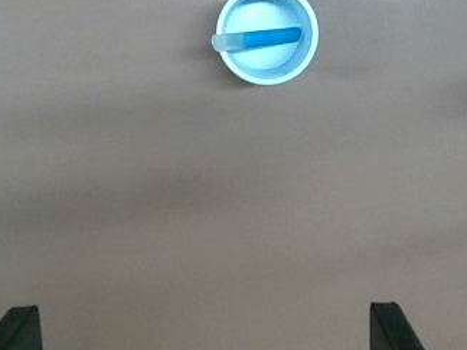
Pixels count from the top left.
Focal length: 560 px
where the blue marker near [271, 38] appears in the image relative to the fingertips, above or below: above
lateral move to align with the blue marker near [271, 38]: 4.3 centimeters to the right
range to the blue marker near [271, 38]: 54.9 centimeters
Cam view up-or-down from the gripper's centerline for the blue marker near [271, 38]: up
